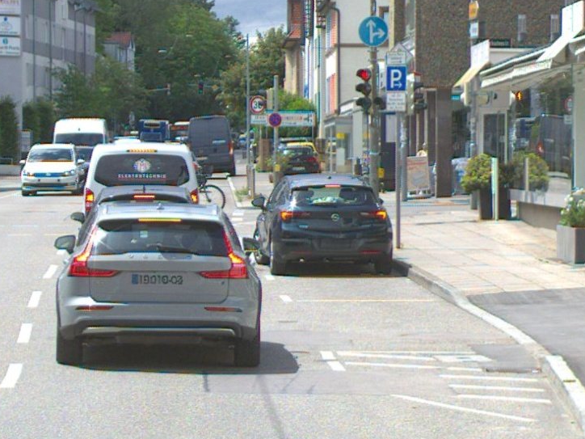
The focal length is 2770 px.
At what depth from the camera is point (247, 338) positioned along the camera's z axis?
24.6 m

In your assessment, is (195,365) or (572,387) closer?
(572,387)

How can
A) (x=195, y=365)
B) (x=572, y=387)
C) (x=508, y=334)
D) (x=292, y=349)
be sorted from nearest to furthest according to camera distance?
(x=572, y=387)
(x=195, y=365)
(x=292, y=349)
(x=508, y=334)

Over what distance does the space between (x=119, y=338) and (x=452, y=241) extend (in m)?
24.2

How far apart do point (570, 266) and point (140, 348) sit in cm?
1640

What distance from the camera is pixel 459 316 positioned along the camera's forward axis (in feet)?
108

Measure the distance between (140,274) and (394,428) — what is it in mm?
5228

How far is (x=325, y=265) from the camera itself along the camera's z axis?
43.3 m

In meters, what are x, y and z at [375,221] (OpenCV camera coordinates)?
(1.21, 0.02, 40.35)

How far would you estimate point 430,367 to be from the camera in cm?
2583

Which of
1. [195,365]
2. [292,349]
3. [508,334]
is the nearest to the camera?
[195,365]

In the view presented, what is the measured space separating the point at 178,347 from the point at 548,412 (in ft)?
16.3

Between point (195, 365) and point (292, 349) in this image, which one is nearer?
point (195, 365)

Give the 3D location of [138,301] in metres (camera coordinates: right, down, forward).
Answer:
(-1.34, 0.71, 24.10)

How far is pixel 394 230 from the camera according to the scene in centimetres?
4034

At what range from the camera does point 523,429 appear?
1943 cm

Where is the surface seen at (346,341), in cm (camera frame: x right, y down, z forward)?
(56, 127, 2906)

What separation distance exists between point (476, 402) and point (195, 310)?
3.53 meters

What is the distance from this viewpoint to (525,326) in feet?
102

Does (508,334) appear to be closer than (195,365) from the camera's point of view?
No

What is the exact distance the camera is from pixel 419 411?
20.9 m

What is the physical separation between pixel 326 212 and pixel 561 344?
12.1 m

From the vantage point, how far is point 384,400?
71.3ft
